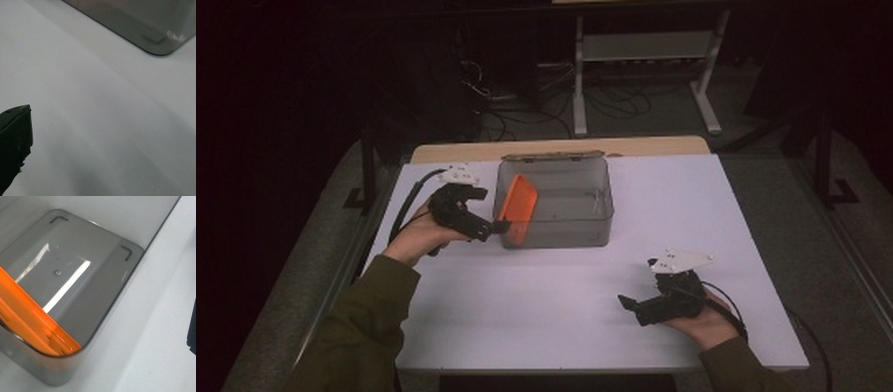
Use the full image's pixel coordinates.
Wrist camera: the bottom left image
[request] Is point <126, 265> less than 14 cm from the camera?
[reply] no
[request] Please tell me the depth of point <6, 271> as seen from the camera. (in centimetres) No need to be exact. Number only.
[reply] 25
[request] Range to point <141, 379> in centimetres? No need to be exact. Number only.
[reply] 22
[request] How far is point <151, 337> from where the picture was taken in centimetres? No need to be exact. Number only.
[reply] 25
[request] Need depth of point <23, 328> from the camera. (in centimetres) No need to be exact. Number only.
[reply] 15
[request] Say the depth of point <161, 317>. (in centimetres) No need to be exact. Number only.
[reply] 26
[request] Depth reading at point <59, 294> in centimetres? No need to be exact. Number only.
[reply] 25
